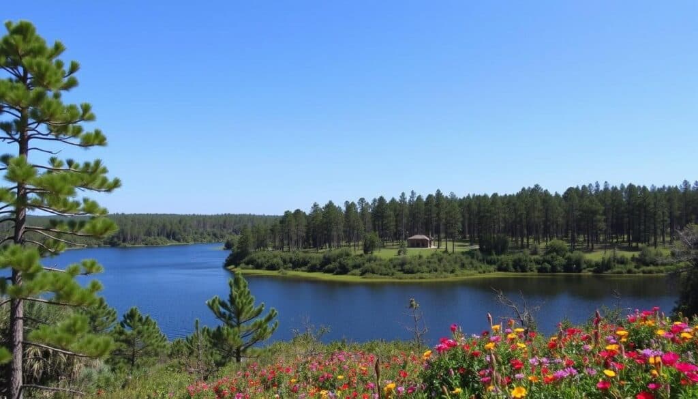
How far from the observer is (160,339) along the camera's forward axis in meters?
19.8

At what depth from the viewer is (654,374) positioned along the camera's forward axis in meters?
2.60

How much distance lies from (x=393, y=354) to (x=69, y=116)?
804 centimetres

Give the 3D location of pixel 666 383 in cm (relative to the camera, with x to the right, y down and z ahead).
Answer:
(163, 94, 230)

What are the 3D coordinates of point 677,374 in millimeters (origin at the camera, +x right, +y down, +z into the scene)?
(1859, 988, 2545)

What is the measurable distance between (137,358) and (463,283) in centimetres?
4341

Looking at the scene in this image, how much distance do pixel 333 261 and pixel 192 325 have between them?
38.7 m

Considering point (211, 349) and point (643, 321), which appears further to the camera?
point (211, 349)

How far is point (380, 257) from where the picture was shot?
232 ft

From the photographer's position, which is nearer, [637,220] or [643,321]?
[643,321]

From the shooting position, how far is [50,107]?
7164 millimetres

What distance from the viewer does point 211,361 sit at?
53.7ft

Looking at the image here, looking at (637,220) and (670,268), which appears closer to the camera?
(670,268)

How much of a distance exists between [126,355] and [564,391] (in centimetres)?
1970

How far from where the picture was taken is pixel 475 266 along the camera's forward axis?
65.6m

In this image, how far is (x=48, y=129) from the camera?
297 inches

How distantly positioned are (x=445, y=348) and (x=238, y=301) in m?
14.4

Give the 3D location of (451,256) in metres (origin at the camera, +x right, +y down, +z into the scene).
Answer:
(15.43, 8.61, 67.56)

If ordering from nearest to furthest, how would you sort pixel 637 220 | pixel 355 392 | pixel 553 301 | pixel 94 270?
pixel 355 392 → pixel 94 270 → pixel 553 301 → pixel 637 220

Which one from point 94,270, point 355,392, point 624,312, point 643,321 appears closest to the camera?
point 643,321

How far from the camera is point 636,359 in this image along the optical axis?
2.80 metres

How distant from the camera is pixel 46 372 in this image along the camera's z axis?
1223 centimetres

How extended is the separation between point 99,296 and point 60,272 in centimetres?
96
